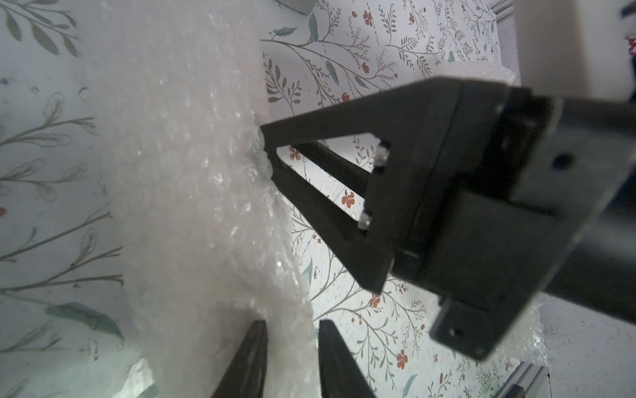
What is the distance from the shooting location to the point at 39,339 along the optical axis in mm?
92

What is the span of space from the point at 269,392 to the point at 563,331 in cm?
72.6

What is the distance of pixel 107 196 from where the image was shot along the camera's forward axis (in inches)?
4.35

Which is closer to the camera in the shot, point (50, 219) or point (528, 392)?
point (50, 219)

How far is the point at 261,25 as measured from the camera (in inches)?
6.98

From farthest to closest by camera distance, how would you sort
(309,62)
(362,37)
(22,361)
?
1. (362,37)
2. (309,62)
3. (22,361)

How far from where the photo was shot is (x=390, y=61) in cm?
28.7

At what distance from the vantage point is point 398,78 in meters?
0.296

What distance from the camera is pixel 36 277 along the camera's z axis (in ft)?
0.305

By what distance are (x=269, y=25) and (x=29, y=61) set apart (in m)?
0.145

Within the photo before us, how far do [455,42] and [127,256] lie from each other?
0.542 metres

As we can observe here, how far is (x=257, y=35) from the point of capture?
0.174m

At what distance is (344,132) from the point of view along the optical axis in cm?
9.2

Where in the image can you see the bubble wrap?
[196, 174]

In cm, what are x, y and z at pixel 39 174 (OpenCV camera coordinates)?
(-12.8, -1.1, 9.7)

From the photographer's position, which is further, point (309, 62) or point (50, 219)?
point (309, 62)

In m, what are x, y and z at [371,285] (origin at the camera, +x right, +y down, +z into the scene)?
(0.019, 0.030, 0.087)
